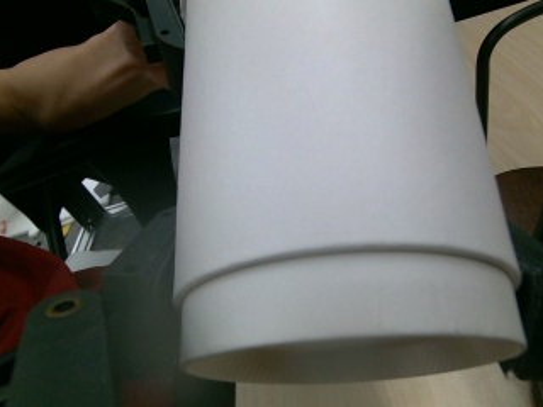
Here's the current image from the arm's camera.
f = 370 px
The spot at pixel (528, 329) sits 65 mm from the camera.
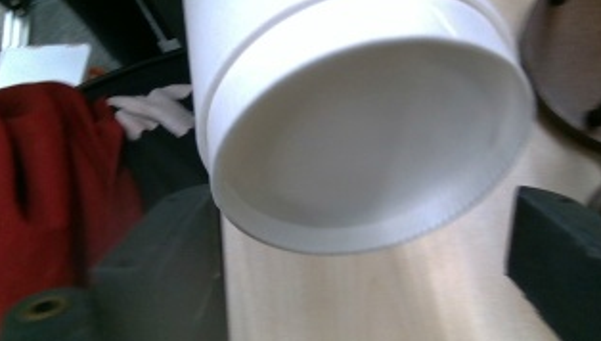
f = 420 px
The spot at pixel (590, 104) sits 174 mm from the camera.
